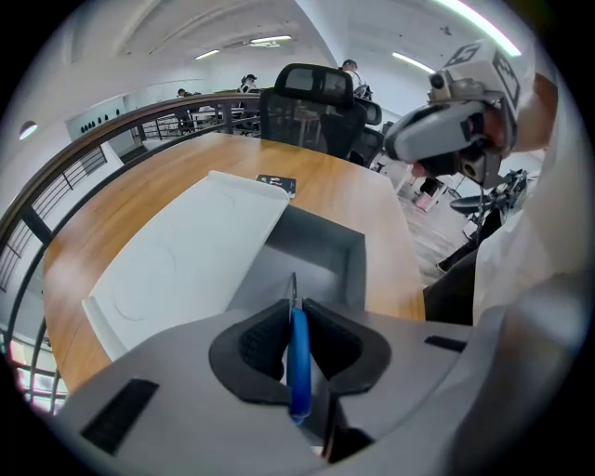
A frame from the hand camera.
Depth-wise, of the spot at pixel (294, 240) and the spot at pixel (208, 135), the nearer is the spot at pixel (294, 240).
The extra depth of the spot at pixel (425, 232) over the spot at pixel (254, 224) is 151 cm.
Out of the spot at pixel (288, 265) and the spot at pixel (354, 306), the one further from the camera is the spot at pixel (288, 265).
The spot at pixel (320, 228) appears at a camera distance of 20 cm.
